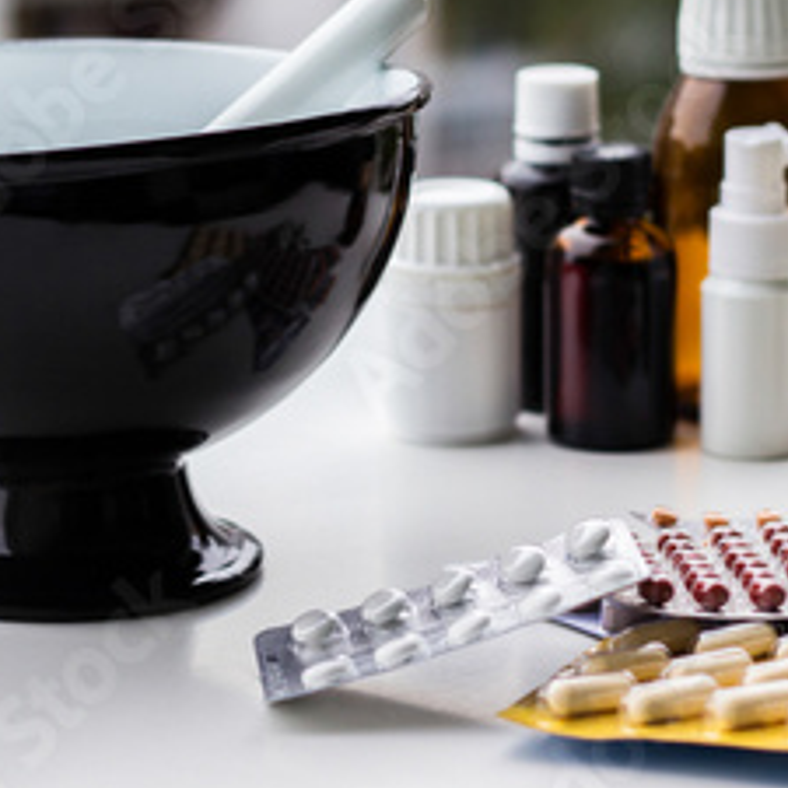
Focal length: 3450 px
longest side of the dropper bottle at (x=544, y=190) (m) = 0.09
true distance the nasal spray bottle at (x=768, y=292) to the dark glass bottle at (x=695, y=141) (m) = 0.05
